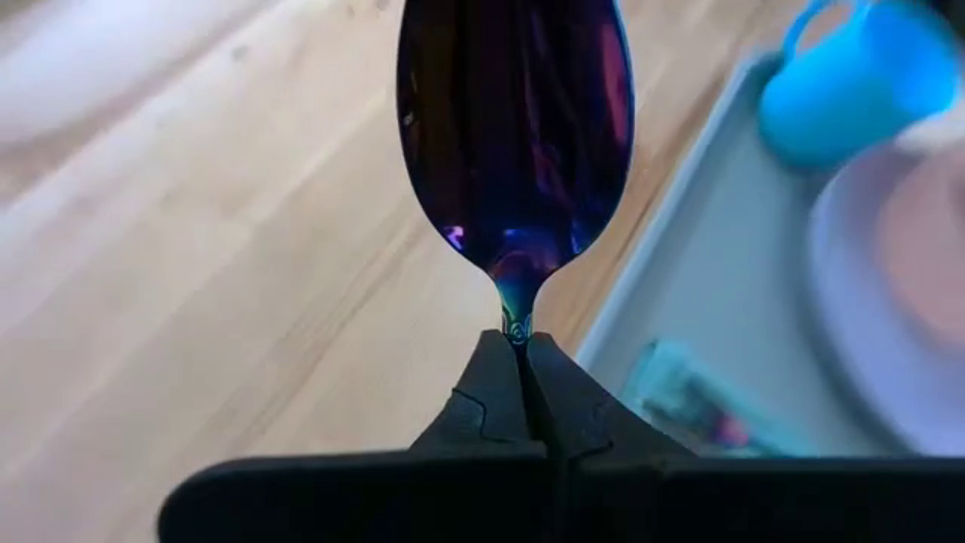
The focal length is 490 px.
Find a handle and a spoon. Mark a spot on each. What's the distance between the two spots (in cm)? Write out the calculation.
Handle: at (802, 23), depth ≈ 37.8 cm
Spoon: at (514, 89), depth ≈ 9.0 cm
Offset across the image ≈ 29.2 cm
Depth offset = 37.8 - 9.0 = 28.8 cm
Total distance = sqrt(offset across the image^2 + depth offset^2) = sqrt(29.2^2 + 28.8^2) = 41.0 cm
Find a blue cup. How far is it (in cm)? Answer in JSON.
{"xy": [849, 91], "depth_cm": 31.8}
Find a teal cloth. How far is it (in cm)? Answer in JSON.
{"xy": [695, 408], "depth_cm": 29.1}
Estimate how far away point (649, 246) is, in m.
0.297
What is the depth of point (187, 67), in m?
0.258
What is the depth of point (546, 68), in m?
0.089
